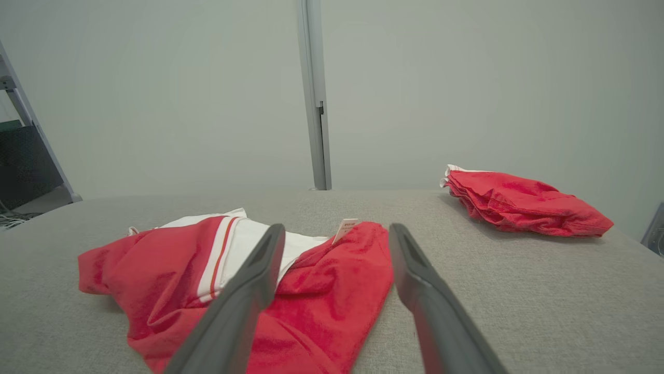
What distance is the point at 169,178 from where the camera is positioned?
903 millimetres

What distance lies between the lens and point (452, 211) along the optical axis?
0.38 m

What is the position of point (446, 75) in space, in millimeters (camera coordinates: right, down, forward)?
(287, -329, 628)

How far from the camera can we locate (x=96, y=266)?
220mm

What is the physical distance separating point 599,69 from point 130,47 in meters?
1.22

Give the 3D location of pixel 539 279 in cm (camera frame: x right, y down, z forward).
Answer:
(20.6, 7.1, 24.8)

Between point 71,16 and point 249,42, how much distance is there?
0.55 meters

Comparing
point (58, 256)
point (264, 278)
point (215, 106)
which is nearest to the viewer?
point (264, 278)

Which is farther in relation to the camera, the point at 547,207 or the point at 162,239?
the point at 547,207

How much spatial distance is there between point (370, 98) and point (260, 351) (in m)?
0.66

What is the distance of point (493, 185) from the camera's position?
38.9 cm

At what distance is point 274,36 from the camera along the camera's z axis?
661mm

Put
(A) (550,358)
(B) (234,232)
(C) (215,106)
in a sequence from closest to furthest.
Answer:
(A) (550,358) → (B) (234,232) → (C) (215,106)

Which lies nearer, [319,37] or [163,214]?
[163,214]

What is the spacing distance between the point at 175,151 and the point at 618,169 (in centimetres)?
130.0

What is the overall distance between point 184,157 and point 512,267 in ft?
3.06

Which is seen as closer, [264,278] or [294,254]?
[264,278]

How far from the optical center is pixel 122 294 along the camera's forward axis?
0.20m

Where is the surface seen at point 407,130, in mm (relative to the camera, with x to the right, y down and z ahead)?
(210, -213, 701)

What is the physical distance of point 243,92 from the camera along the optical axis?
0.74 metres

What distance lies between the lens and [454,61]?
0.61 metres

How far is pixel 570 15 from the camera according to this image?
527 mm

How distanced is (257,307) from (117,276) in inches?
7.79
